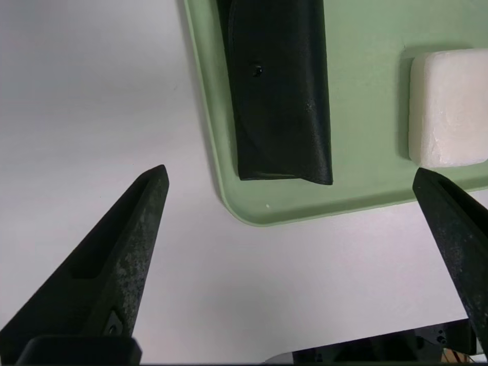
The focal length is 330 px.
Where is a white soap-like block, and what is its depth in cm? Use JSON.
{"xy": [455, 88], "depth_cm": 23.8}
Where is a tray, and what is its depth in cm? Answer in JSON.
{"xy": [380, 31], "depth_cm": 25.1}
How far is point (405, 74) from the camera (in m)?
0.261
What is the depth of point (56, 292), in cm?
7.0
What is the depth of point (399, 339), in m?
0.334
